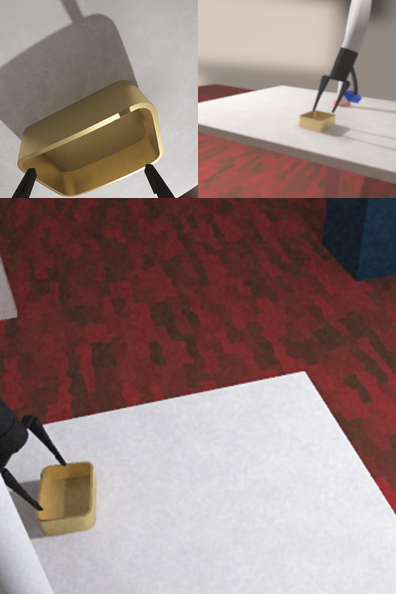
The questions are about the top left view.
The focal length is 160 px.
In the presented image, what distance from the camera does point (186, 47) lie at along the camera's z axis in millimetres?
137

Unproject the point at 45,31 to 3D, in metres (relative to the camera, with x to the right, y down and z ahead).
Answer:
(-0.039, -0.050, 0.103)

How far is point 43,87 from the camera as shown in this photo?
12.5 centimetres

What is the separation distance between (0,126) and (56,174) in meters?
0.09

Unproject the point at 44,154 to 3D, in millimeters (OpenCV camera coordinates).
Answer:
(-62, 65, 163)

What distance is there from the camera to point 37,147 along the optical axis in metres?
0.11

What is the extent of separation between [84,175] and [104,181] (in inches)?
1.14

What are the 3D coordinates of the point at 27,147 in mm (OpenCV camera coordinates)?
(-60, 41, 116)

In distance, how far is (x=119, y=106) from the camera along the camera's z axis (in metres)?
0.11

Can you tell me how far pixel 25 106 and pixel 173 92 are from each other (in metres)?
0.15

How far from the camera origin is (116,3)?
10.3 centimetres

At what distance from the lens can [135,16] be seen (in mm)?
111

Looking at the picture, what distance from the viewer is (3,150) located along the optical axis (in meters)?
0.15

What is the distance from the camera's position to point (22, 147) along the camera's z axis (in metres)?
0.12

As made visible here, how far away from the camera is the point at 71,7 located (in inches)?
3.86

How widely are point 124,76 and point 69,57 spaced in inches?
2.04
